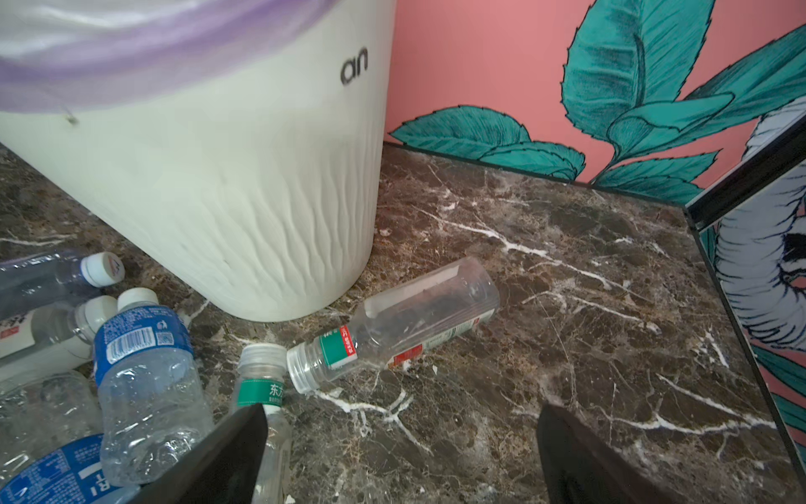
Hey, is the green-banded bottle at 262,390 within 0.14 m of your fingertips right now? No
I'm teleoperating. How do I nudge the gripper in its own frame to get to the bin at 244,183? 0.079 m left, 0.054 m up, 0.088 m forward
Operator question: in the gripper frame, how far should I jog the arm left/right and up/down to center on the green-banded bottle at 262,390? 0.111 m left, 0.107 m down
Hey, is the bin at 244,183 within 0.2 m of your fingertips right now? Yes
